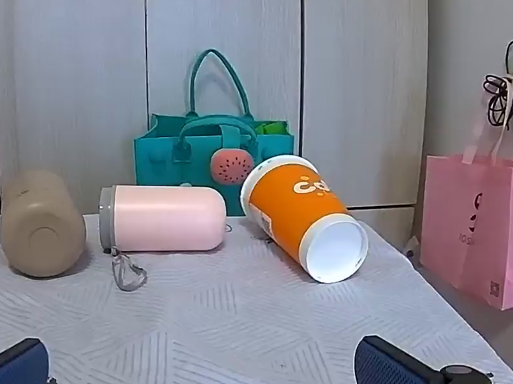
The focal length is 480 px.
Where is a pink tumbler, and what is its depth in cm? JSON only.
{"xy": [137, 216], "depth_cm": 41.8}
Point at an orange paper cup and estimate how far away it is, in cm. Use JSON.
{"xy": [283, 193], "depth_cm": 42.6}
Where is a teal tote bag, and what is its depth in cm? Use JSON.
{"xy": [173, 153], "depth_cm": 84.6}
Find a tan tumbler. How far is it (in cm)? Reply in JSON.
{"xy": [41, 222], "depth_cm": 36.6}
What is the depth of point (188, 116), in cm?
96.7
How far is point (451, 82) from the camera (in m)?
0.985
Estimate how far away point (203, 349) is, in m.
0.297
